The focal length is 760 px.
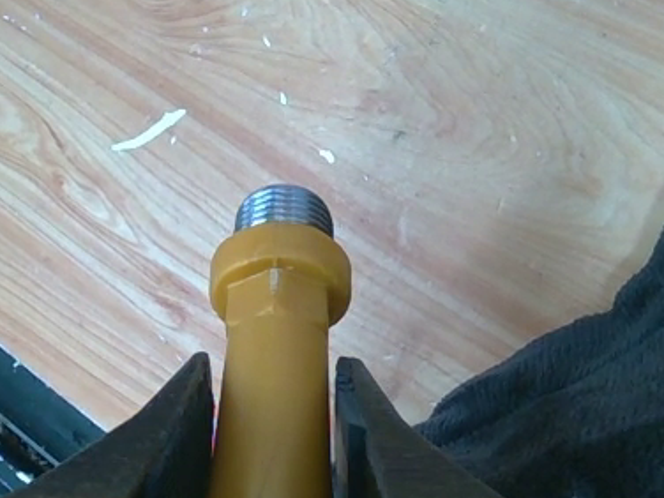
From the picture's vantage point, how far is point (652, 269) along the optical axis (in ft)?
0.68

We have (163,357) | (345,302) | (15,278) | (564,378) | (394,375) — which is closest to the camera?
(345,302)

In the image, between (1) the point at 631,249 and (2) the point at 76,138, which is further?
(2) the point at 76,138

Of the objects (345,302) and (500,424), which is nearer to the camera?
(345,302)

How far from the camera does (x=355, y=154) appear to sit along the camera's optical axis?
26.1 cm

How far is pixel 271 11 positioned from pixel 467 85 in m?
0.07

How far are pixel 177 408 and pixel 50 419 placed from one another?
22.5cm

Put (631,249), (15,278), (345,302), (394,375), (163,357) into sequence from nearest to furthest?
1. (345,302)
2. (631,249)
3. (394,375)
4. (163,357)
5. (15,278)

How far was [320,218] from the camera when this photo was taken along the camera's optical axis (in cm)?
15.0

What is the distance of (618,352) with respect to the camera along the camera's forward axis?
19.1cm

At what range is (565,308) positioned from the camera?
240mm

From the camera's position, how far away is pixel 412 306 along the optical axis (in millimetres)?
255

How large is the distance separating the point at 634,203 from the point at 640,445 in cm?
11.1

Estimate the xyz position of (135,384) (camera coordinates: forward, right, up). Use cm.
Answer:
(29.0, -7.6, -5.2)

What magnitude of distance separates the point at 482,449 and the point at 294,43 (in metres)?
0.15

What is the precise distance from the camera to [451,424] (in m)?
0.21

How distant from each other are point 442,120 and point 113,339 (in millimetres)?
149

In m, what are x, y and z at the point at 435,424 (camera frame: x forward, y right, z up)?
(0.221, 0.030, -0.051)

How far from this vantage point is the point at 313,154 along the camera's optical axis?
0.872 feet

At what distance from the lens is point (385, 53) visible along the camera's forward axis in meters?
0.26

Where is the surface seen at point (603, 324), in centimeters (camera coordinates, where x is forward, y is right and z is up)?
(21.7, 7.7, -2.1)

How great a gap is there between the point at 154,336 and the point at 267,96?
0.10 metres

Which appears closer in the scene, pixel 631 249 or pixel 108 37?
pixel 631 249
